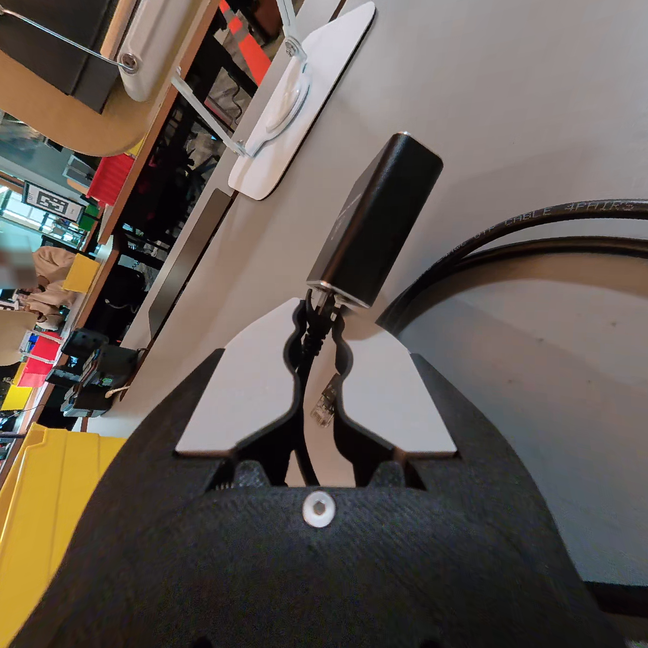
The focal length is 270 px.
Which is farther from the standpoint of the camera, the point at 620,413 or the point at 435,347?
the point at 435,347

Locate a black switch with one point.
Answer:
(378, 224)

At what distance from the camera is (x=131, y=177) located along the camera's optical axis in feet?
4.090

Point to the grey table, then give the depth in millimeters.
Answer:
(508,105), 144 millimeters

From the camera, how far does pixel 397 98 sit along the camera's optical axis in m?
0.208

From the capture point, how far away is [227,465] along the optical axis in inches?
2.44

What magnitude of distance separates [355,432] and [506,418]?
73mm

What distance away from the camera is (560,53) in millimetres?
134

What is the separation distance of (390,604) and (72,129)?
0.325 metres

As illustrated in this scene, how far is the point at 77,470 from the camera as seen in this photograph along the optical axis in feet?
0.762

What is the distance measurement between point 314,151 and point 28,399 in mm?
2659

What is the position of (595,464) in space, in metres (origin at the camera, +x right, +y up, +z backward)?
(0.086, -0.044, -0.086)

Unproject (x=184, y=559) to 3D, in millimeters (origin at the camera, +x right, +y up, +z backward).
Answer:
(-23, -38, -44)

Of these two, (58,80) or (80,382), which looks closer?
(58,80)

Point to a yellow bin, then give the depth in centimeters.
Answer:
(52, 491), 20.7 centimeters

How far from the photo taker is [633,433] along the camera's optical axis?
8.3 centimetres

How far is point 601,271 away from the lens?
0.099 metres

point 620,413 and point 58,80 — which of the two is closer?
point 620,413

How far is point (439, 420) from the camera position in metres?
0.070

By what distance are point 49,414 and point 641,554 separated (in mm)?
2440

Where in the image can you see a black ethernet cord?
(315, 336)
